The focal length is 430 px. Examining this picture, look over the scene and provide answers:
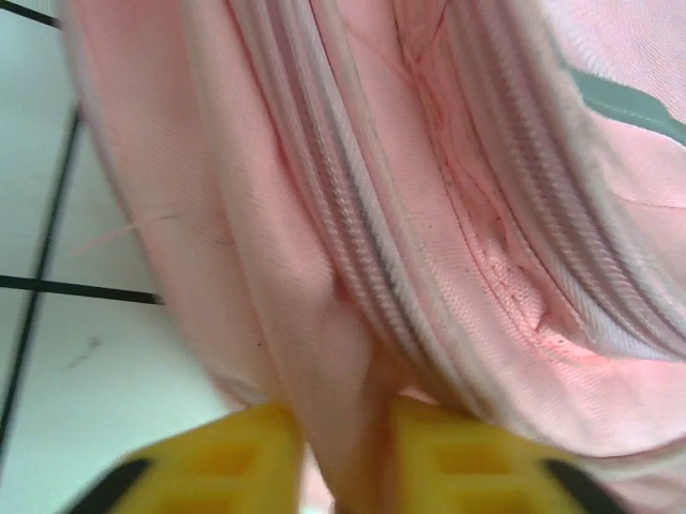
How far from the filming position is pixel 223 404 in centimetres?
16.5

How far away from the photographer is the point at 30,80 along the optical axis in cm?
15.4

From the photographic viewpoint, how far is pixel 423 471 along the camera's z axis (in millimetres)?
64

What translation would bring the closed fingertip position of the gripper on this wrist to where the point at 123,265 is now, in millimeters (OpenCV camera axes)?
(-83, -32, 64)

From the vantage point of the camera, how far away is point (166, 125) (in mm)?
125

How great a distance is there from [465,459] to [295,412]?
0.109 feet

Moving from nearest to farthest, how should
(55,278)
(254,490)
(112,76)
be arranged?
(254,490)
(112,76)
(55,278)

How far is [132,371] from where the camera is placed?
0.500ft

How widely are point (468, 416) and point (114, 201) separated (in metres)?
0.146

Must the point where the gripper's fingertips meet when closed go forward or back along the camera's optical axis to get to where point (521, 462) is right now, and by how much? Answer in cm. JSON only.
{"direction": "back", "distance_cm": 2.8}

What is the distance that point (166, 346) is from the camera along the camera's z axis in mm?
159

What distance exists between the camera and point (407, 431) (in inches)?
2.96

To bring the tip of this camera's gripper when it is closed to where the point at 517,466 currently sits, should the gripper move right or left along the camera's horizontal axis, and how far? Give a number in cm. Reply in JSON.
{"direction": "right", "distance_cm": 2.5}

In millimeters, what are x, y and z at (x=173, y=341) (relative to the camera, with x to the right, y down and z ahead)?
(-64, 31, 161)

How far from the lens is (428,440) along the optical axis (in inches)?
2.79

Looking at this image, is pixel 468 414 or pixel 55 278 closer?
pixel 468 414

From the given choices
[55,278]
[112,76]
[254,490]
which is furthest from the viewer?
[55,278]

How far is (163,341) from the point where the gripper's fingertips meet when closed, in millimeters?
95

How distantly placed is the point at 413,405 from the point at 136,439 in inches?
4.49

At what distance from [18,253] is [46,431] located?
0.197 feet

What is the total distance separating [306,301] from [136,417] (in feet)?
0.344

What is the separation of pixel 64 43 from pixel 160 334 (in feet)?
0.387

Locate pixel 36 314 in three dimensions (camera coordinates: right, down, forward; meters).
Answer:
(-0.103, 0.019, 0.142)

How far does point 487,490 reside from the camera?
5.8 cm

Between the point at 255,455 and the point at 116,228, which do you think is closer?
the point at 255,455

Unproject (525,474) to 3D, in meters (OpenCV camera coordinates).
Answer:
(0.027, 0.032, 0.062)
